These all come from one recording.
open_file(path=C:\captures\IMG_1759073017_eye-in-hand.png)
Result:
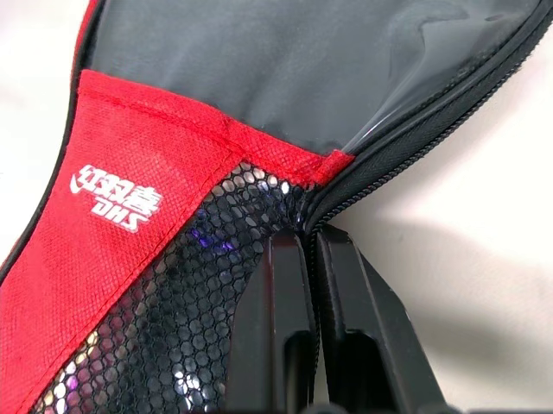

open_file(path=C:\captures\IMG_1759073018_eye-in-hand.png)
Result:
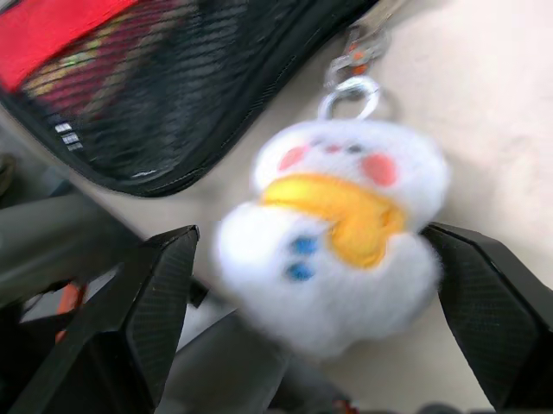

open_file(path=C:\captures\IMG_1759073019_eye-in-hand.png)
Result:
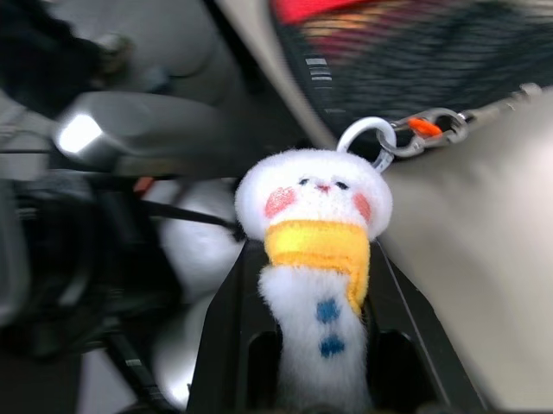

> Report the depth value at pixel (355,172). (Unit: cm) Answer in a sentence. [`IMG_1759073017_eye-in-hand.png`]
Its depth is about 8.7 cm.
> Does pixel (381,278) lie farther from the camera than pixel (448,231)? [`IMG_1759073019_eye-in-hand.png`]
nope
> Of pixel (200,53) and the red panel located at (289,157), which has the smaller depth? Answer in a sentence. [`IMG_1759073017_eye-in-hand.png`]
That's the red panel located at (289,157).
